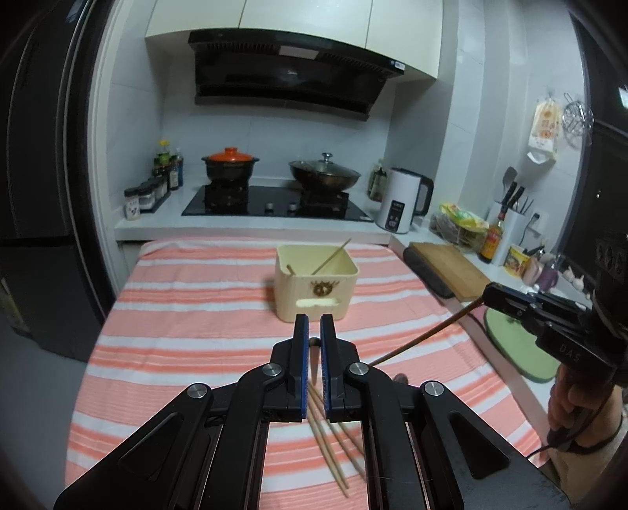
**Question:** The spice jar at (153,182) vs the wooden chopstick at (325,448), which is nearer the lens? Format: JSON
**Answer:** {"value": "wooden chopstick"}

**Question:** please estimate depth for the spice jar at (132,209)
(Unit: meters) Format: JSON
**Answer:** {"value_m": 0.671}

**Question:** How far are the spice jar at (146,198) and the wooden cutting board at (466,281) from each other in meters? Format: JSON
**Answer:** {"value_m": 1.118}

